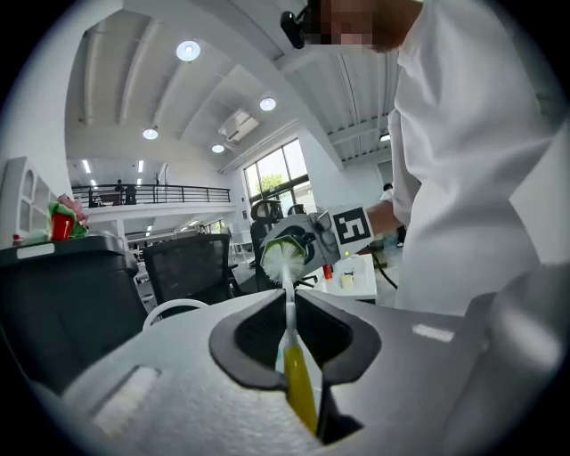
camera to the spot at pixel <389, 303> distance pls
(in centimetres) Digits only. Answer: 122.3
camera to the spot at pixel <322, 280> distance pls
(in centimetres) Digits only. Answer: 91.7
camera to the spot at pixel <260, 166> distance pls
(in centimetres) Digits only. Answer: 572.2
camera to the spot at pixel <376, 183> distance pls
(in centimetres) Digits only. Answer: 366.3
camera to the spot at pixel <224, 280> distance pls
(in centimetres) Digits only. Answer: 82.8
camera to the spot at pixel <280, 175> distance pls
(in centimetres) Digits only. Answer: 532.1
